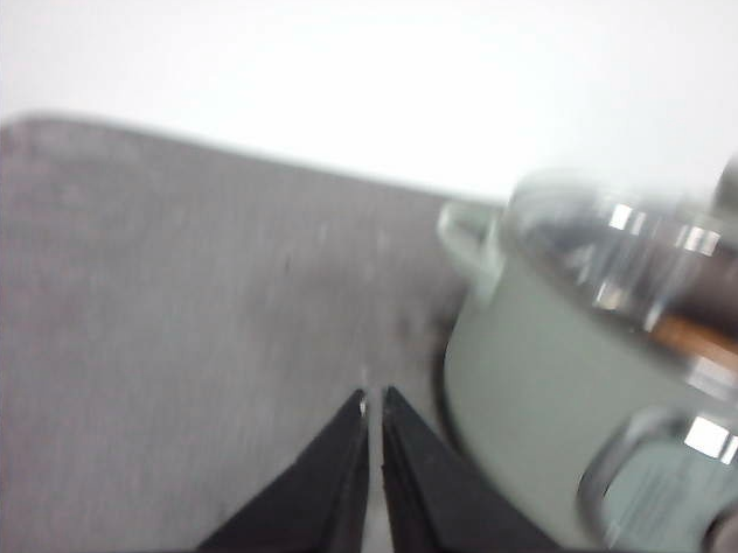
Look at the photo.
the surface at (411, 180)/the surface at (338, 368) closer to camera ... the surface at (338, 368)
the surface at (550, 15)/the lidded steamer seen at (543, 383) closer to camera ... the lidded steamer seen at (543, 383)
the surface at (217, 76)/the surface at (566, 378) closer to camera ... the surface at (566, 378)
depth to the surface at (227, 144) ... 72.7 cm
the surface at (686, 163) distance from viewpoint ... 76.7 cm
